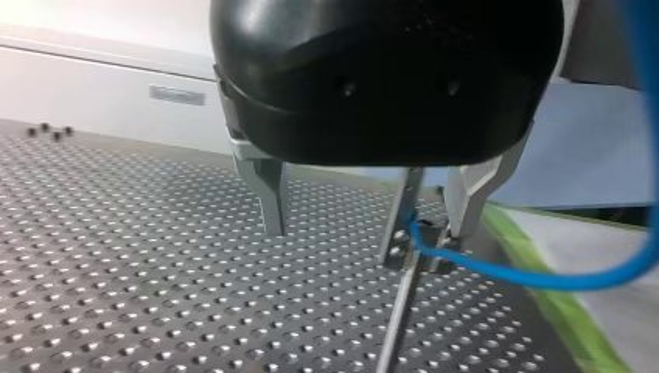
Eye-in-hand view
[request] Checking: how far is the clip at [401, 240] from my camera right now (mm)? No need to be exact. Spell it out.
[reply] One hundred eighty-two millimetres.
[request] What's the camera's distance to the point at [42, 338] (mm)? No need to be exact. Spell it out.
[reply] Two hundred sixty-one millimetres.
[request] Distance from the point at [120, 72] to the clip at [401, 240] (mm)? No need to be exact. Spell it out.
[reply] One thousand twenty-three millimetres.
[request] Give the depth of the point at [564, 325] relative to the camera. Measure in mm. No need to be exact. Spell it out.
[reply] Three hundred seventy-four millimetres.
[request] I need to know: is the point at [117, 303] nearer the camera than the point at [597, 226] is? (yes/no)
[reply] Yes.
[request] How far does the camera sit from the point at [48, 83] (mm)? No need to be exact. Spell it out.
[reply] One thousand thirty-one millimetres.
